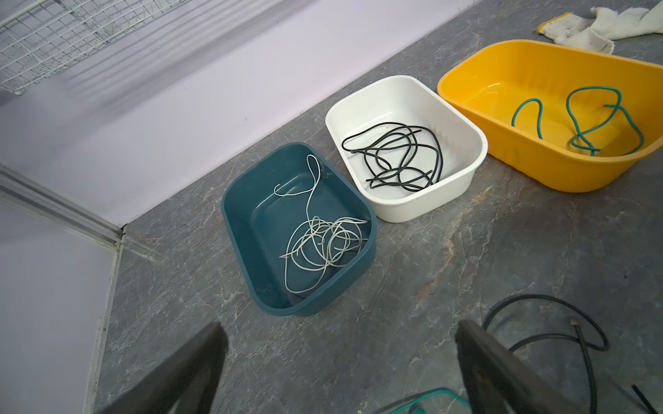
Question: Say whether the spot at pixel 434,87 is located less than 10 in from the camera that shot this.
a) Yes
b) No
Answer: b)

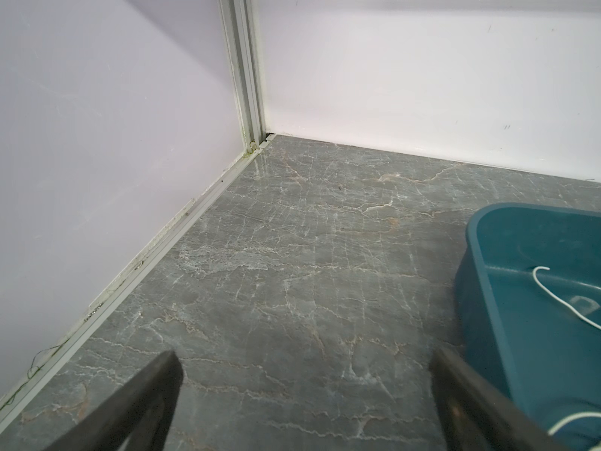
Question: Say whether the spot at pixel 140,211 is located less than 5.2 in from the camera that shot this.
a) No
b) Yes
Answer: a)

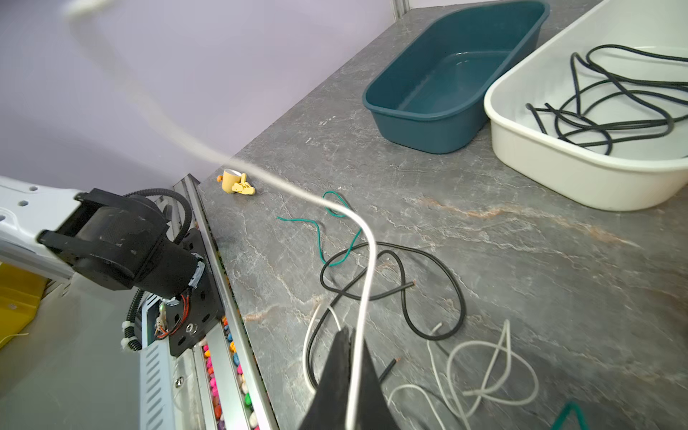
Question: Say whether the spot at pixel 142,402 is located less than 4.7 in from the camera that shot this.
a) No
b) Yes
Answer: a)

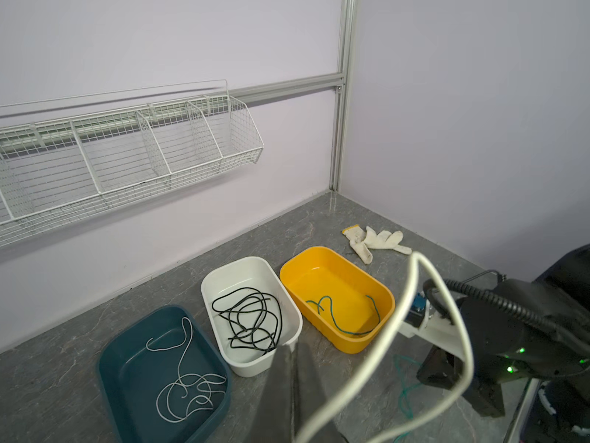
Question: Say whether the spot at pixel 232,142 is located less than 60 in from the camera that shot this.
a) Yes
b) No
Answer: a)

